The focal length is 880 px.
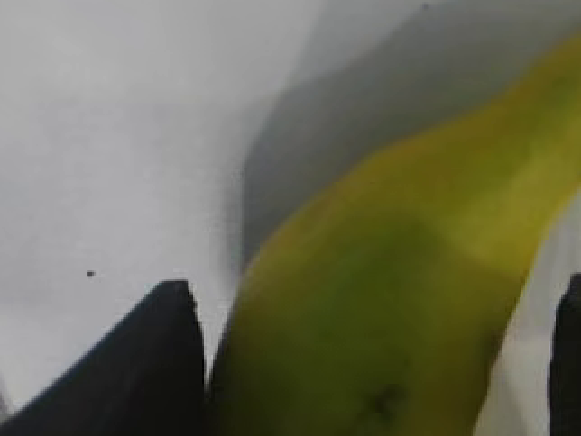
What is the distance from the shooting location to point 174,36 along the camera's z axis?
0.407ft

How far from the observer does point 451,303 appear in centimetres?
10.1

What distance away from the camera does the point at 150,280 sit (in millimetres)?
140

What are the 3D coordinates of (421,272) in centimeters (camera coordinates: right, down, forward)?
(1.5, 0.6, 10.0)

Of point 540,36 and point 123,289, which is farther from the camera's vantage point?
point 123,289

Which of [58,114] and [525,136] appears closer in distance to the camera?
[525,136]

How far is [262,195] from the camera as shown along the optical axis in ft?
0.43

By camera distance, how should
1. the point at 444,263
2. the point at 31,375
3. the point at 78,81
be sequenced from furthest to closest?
the point at 31,375 → the point at 78,81 → the point at 444,263

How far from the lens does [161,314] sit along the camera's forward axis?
0.351ft

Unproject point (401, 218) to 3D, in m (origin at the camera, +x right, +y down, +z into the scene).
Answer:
(0.013, 0.000, 0.101)

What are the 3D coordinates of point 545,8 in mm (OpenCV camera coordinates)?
(34, -28, 113)

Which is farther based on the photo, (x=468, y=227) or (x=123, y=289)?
(x=123, y=289)

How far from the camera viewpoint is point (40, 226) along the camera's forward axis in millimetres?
140

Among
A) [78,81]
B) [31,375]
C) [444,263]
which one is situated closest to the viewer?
[444,263]

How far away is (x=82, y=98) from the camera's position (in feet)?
0.43

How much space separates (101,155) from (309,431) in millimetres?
54

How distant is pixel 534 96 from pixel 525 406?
0.06 m

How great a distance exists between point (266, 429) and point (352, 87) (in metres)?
0.05

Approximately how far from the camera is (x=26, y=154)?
13.5cm

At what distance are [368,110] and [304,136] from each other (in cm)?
1.0

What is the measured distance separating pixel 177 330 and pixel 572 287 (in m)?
0.05

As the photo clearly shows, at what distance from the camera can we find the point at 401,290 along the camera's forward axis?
10.0cm
